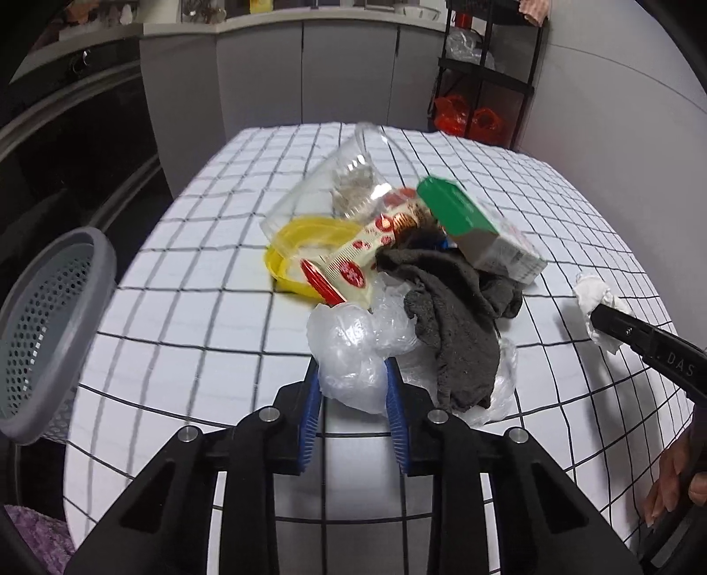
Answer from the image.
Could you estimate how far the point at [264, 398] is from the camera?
0.135 meters
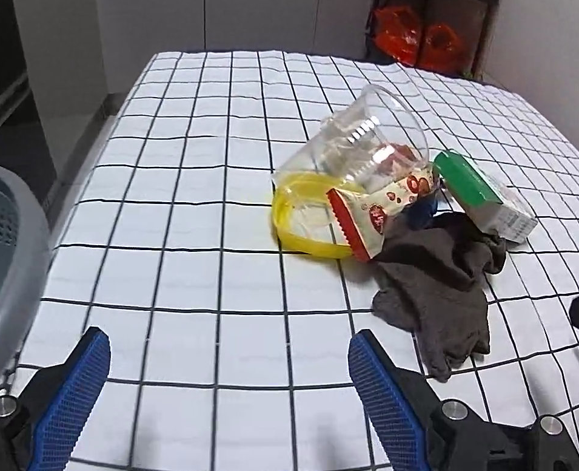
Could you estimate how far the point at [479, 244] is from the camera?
0.228 meters
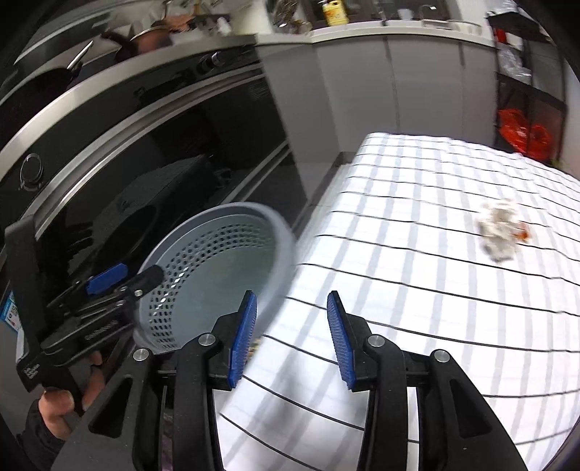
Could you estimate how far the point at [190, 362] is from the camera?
0.062 meters
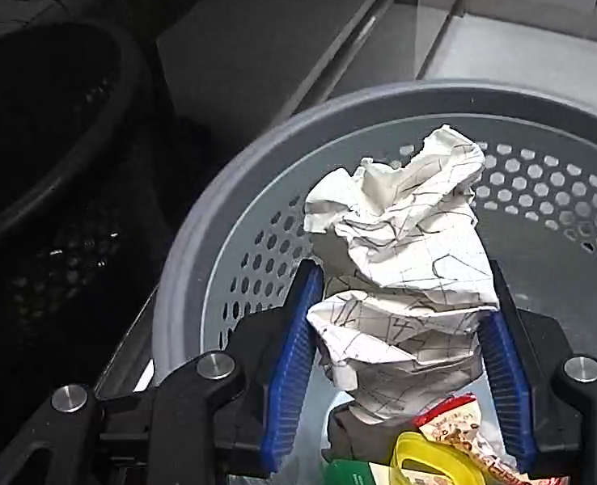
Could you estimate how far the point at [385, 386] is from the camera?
0.111 meters
